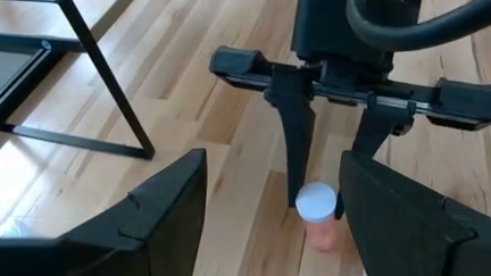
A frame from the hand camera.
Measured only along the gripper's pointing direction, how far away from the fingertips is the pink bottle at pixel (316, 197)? 10.9 cm
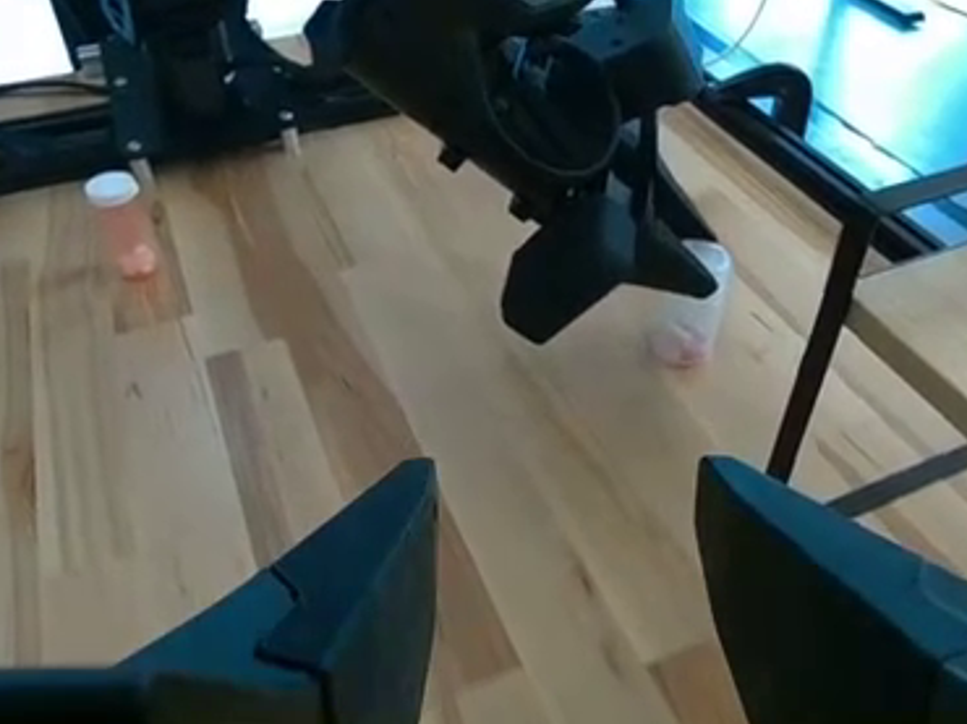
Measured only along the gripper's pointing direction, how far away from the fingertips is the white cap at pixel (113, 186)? 38.2 cm
